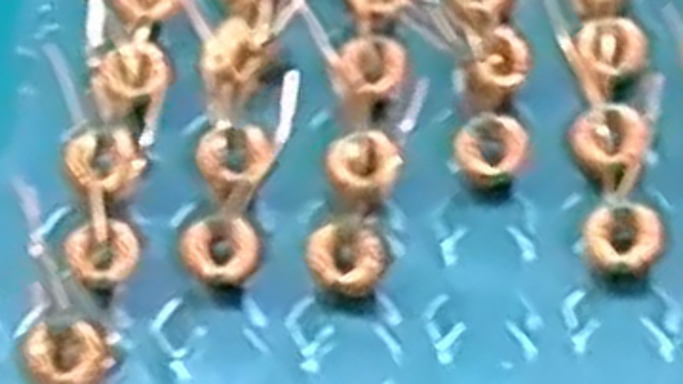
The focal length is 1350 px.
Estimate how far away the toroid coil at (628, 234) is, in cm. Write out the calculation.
Endpoints: (581, 239), (665, 239)
Real size ≈ 2.3 cm
Size in pixels = 665 - 581 = 84 px
Distance from the camera = focal length * real size / size in pixels = 1350 * 2.3 / 84 = 37.0 cm
